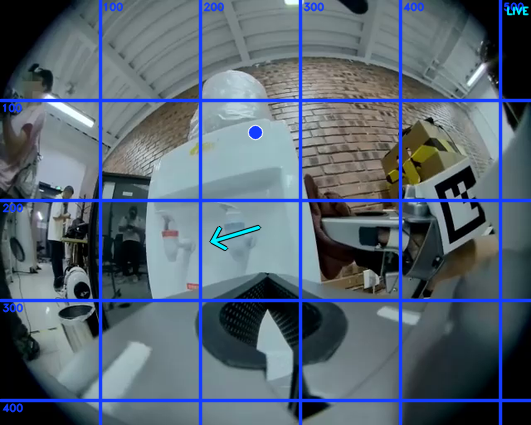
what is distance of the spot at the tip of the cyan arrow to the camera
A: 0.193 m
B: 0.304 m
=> A: 0.193 m
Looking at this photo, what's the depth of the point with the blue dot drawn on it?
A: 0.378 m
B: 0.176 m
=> B: 0.176 m
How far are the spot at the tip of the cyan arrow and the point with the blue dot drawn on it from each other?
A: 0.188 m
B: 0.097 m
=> A: 0.188 m
